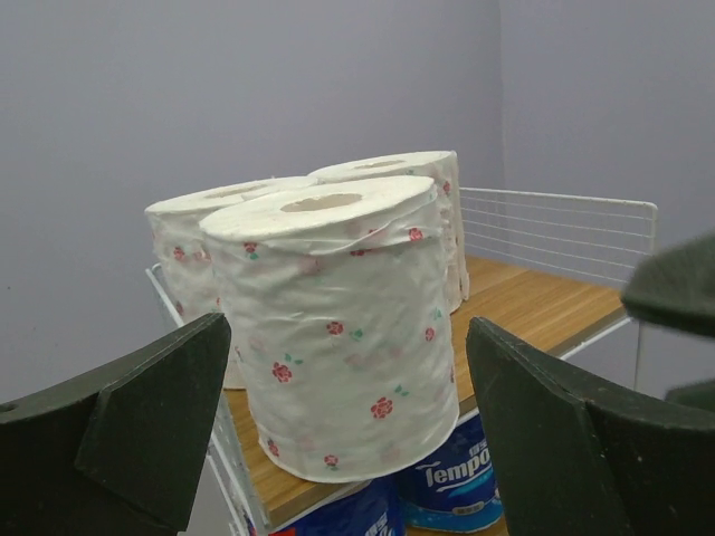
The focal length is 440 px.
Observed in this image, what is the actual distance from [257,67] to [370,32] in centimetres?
14.5

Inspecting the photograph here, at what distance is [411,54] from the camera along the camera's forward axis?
1.765ft

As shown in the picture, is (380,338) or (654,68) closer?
(380,338)

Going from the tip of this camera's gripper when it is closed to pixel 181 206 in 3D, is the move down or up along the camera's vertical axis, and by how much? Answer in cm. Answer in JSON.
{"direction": "up", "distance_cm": 5.9}

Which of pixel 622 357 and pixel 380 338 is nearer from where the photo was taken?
pixel 380 338

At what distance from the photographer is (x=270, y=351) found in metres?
0.17

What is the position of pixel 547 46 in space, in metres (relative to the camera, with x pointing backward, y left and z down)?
(-0.547, -0.237, -0.287)

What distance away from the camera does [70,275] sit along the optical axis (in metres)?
0.41

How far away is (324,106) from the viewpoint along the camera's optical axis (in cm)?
49.7

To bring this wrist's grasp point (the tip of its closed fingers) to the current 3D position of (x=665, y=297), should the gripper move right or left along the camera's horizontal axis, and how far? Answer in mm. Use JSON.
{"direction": "right", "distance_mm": 66}

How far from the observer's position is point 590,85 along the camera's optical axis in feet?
1.70

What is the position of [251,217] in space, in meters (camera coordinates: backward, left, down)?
(-0.177, 0.044, -0.023)

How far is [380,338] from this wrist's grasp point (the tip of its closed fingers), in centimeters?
2.3

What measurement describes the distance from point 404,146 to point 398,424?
0.45 m

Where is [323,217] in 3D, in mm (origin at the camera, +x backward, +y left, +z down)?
(-153, 13, -20)

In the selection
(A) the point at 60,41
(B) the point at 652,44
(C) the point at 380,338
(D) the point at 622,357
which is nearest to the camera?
(C) the point at 380,338

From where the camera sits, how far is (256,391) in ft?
0.61

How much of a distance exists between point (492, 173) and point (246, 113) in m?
0.37

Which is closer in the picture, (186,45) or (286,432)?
(286,432)

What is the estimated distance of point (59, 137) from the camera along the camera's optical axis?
38.2cm

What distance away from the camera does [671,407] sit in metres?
0.08

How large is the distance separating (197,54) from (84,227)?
0.649 ft

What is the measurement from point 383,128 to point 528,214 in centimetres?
25.3

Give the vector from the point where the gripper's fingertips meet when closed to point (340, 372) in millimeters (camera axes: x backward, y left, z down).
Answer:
(-18, 1, 19)

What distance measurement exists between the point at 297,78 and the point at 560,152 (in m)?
0.35

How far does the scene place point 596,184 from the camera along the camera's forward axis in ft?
1.78

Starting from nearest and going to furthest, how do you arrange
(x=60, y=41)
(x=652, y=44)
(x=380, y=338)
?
(x=380, y=338) → (x=60, y=41) → (x=652, y=44)
